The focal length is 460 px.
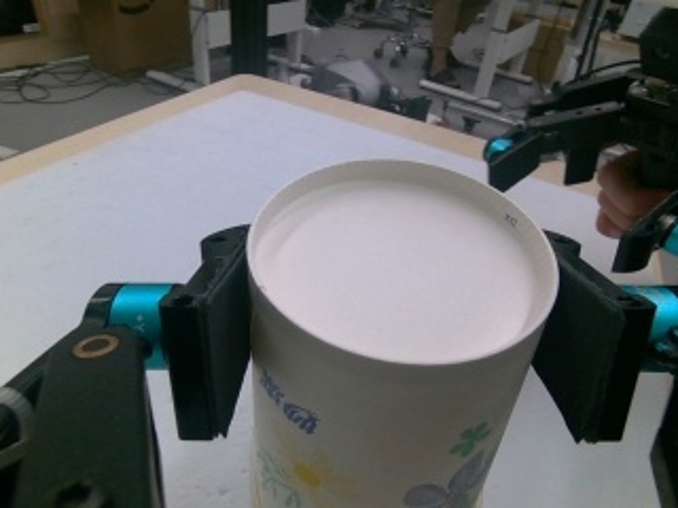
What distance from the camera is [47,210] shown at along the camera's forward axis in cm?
35.6

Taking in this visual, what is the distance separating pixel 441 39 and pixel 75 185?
277.8 centimetres

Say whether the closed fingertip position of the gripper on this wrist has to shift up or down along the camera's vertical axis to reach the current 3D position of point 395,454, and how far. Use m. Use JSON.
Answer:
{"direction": "down", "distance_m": 0.027}

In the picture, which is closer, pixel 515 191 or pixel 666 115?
pixel 666 115

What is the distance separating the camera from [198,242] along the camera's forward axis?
1.134 feet

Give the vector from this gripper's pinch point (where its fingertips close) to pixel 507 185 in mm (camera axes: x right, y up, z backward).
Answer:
(81, 45, -135)

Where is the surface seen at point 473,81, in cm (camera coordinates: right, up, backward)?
(85.2, 109.3, -289.3)

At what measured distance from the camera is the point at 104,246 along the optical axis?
330 millimetres

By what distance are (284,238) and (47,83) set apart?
260.8cm

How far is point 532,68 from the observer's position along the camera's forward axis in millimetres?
3029

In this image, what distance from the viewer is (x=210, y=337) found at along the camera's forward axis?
2.90 inches

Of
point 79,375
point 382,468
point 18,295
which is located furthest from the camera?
point 18,295

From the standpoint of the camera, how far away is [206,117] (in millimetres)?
526

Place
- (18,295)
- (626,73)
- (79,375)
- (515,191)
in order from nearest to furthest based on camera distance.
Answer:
(79,375) < (626,73) < (18,295) < (515,191)

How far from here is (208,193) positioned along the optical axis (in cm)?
40.0

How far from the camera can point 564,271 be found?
0.087 meters

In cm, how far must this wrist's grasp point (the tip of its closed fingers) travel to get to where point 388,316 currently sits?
3.4

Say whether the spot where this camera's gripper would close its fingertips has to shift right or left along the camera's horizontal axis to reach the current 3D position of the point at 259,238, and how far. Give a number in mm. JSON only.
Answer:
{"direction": "left", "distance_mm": 26}

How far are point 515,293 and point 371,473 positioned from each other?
4.2 centimetres

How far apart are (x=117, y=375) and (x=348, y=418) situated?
37mm

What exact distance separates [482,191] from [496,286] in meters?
0.024

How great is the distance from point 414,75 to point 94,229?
287.6 cm

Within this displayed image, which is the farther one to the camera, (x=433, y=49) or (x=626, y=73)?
(x=433, y=49)

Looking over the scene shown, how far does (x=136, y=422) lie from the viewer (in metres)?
0.052

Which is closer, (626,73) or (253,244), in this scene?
(253,244)

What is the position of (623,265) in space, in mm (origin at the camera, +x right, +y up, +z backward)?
(120, -5, -192)

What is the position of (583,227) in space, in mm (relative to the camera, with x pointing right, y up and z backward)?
(234, 25, -435)
